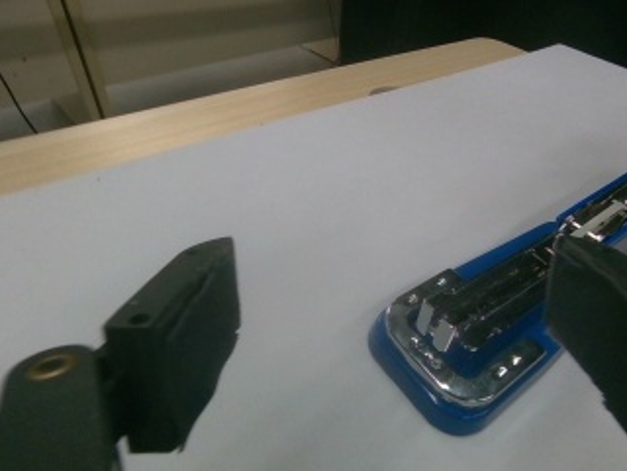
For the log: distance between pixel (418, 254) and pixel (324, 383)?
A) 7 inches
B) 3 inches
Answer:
B
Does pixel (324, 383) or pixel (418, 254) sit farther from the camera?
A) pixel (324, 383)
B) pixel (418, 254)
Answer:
B
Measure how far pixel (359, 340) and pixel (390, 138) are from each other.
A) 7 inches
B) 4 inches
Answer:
A
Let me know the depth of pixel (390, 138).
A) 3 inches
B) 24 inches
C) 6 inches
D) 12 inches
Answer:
D
